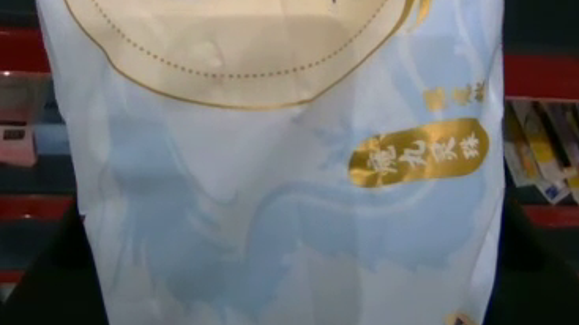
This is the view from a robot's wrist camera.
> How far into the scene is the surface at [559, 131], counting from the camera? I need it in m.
The estimated depth of the surface at [559, 131] from the camera is 0.897 metres.
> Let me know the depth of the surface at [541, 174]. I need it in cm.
The surface at [541, 174] appears at a camera distance of 87.2 centimetres.
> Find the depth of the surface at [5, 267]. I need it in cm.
The surface at [5, 267] sits 101.1 centimetres from the camera.
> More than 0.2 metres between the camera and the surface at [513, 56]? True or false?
true
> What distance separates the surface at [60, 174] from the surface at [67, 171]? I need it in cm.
Straight-line distance, the surface at [60, 174] to the surface at [67, 171]: 0.9 centimetres.
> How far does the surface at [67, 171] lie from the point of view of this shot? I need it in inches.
Along the camera's viewing axis, the surface at [67, 171] is 27.9 inches out.
